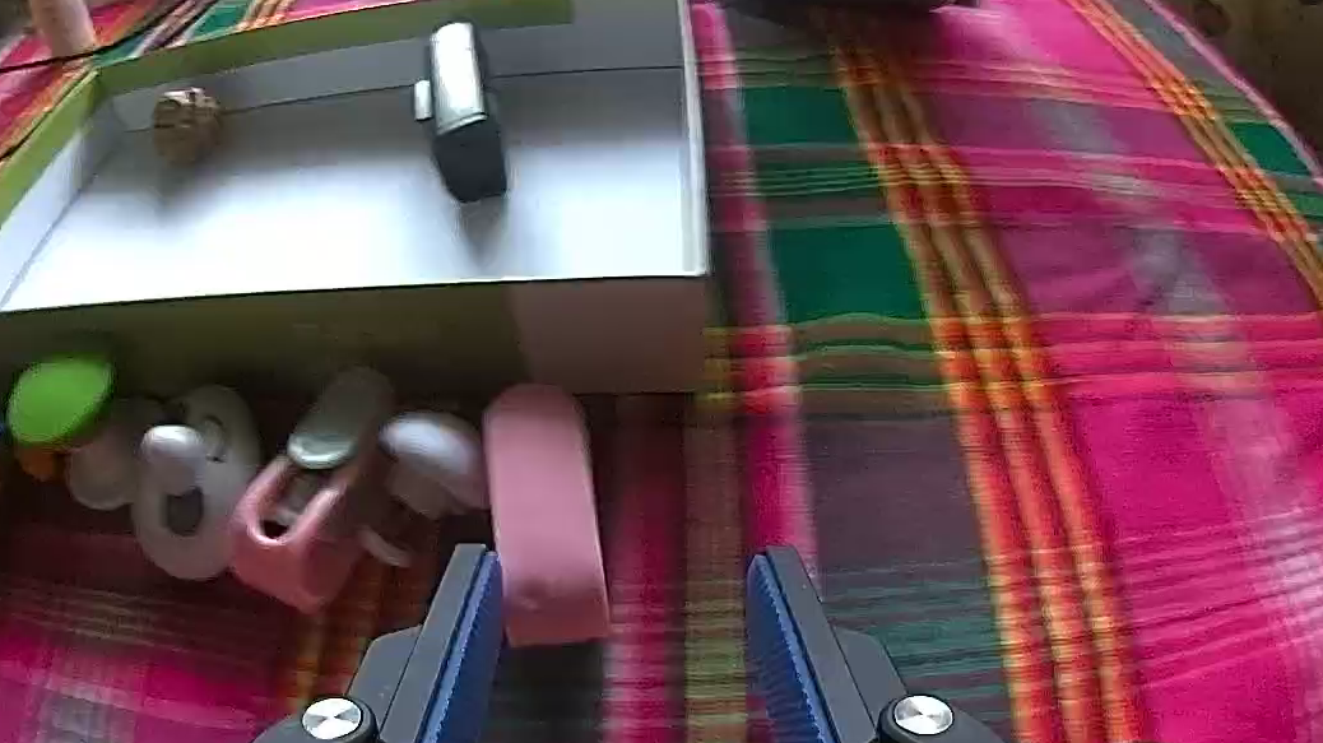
Working rightmost-first in the camera view, which should be grasped before the other, the pink block at (x=534, y=439) or the green cap at (x=52, y=404)?
The pink block
If the gripper drifted off the green cap at (x=52, y=404) and ended up over the pink block at (x=534, y=439), which way did it drift, left or right?
Right
